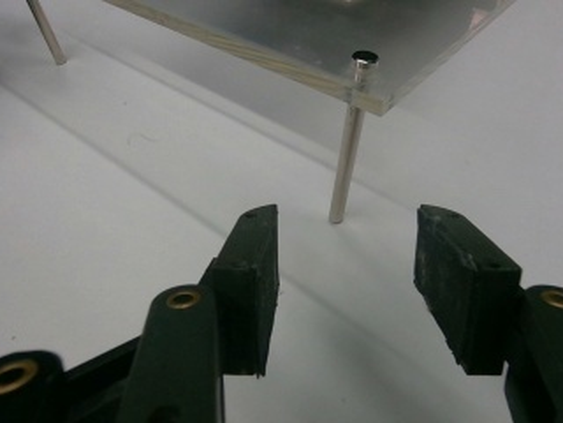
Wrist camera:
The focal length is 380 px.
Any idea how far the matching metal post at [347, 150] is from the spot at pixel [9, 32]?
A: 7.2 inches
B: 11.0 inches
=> B
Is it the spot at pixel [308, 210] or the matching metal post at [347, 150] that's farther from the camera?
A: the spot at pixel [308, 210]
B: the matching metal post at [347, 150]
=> A
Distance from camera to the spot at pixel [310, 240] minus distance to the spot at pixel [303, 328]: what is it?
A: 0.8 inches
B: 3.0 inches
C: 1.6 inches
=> A
